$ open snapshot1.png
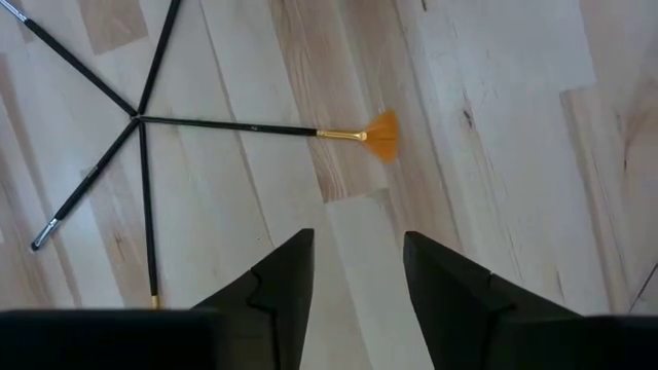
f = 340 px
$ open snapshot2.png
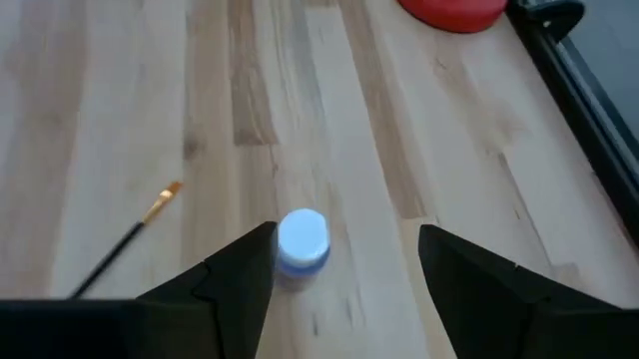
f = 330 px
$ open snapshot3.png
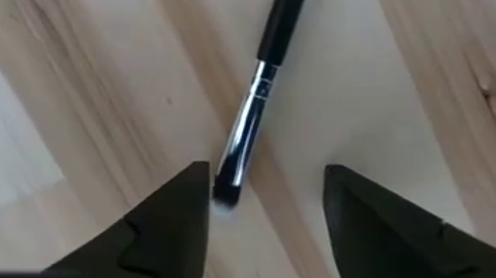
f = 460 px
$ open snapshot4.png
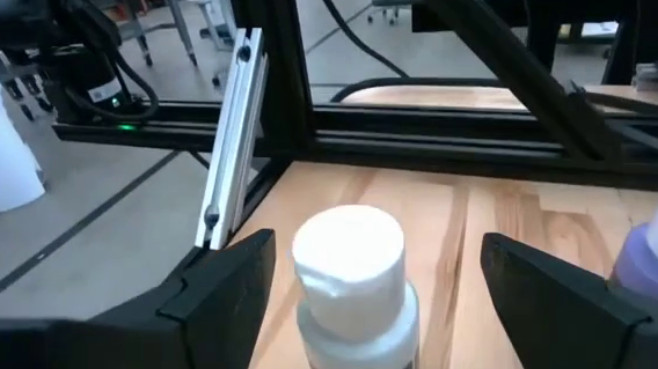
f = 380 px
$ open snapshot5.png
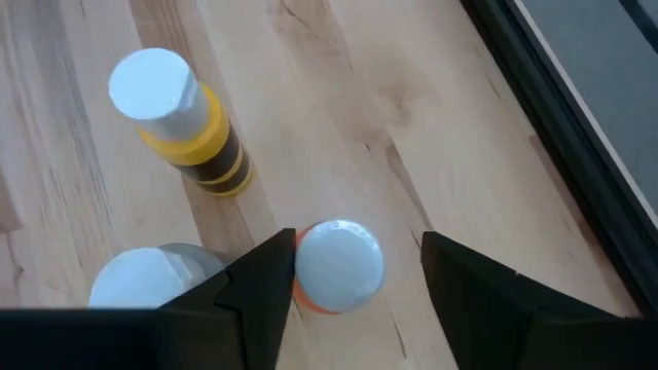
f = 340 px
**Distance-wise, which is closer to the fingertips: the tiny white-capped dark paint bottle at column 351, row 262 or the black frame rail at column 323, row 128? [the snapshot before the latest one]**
the tiny white-capped dark paint bottle

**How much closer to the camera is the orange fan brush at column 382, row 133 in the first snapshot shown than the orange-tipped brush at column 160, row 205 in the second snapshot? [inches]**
1.7 inches

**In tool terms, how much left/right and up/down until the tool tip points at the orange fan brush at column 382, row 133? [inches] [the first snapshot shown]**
0.9 inches right, then 0.5 inches up

